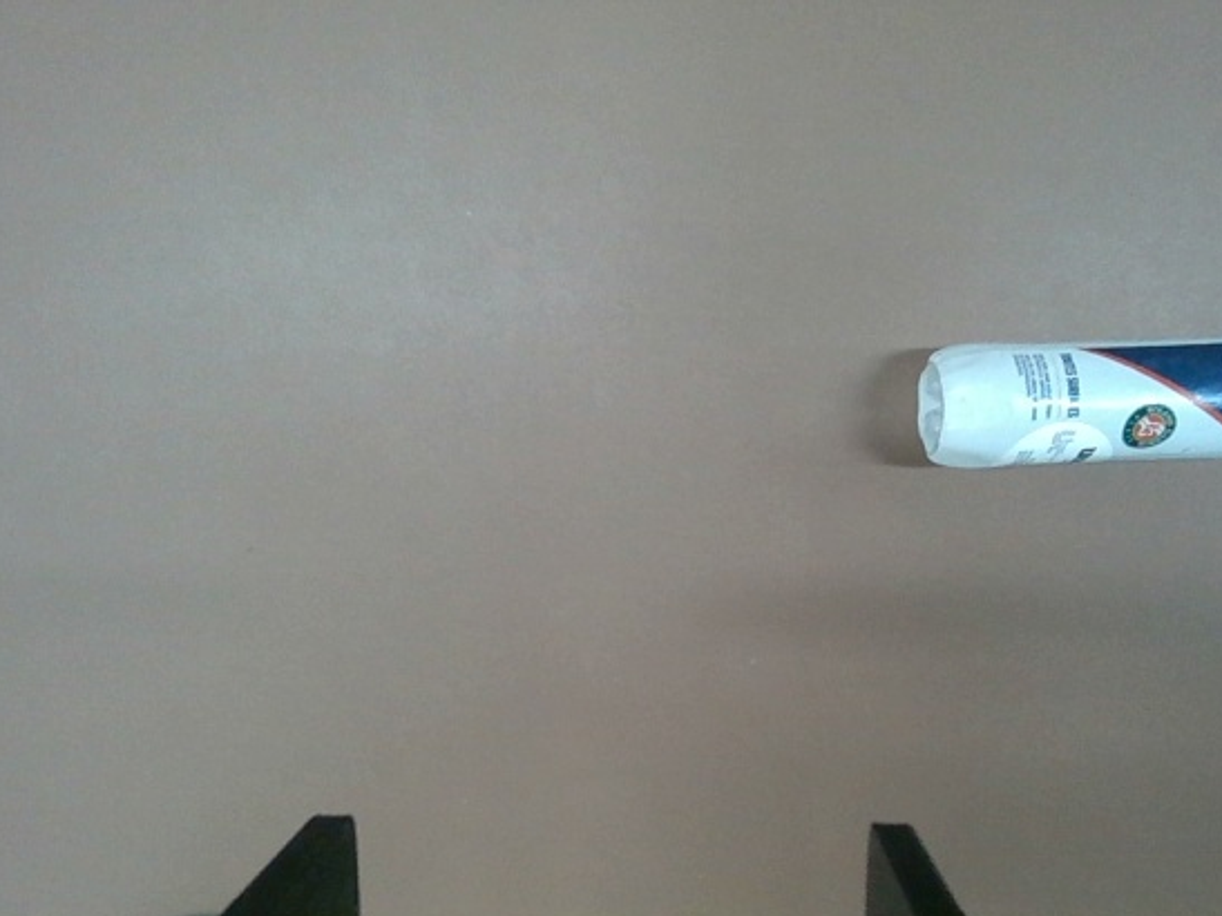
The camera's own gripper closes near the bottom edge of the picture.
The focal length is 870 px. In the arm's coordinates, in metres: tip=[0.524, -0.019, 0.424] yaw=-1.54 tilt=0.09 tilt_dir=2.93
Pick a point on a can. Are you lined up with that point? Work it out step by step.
Can: pixel (1122, 403)
Spot straight below the gripper: (667, 526)
Error right in the picture ≈ 0.265 m
Error up in the picture ≈ 0.079 m
Picture right, in the arm's axes = (cos(yaw), sin(yaw)) = (cos(-1.54), sin(-1.54)) = (0.031, -1.000)
Picture up, in the arm's axes = (-sin(yaw), cos(yaw)) = (1.000, 0.031)
Move = error right × picture right + error up × picture up = 0.265 × (0.031, -1.000) + 0.079 × (1.000, 0.031) = (0.087, -0.263) m
New position = tip + move = (0.524, -0.019) + (0.087, -0.263) = (0.611, -0.282) m
Length of the move = √(0.087² + (-0.263)²) = 0.277 m
Lined up (within 0.02 m)? 0.277 ≥ 0.02, so no
